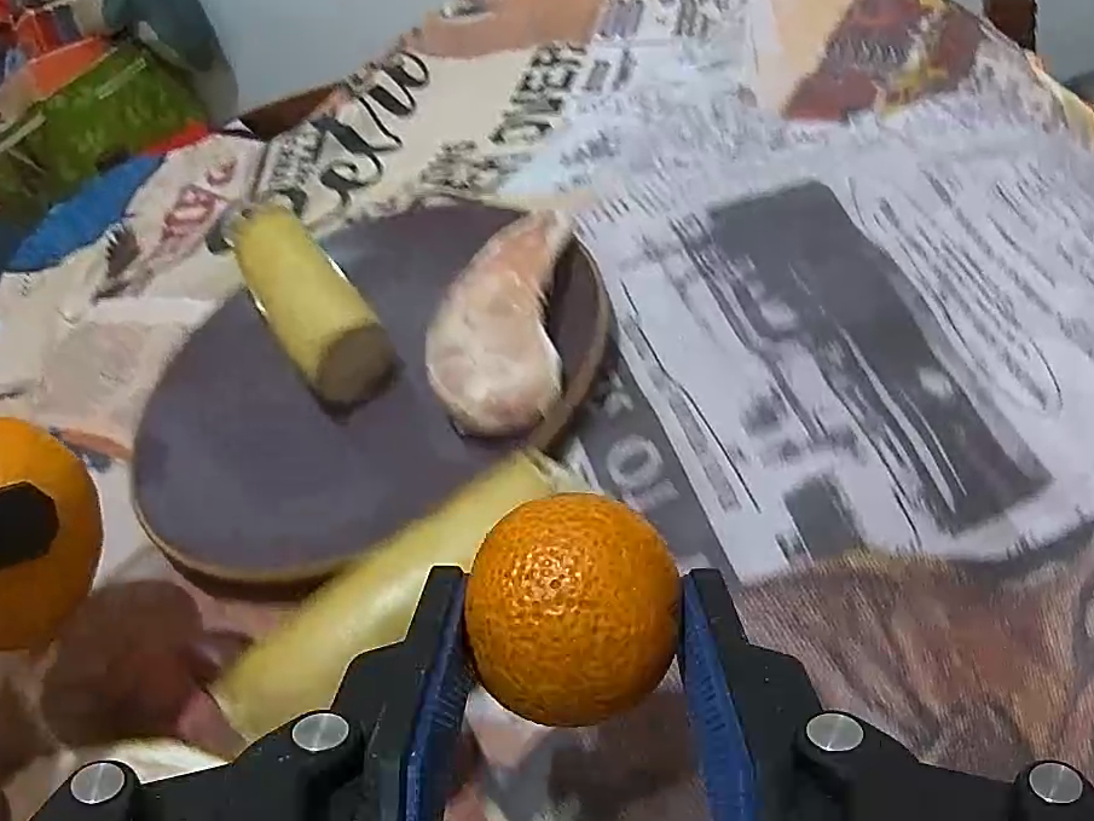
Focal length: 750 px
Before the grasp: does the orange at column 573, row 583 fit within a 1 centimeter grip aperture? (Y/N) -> N
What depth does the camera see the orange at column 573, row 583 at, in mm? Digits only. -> 102
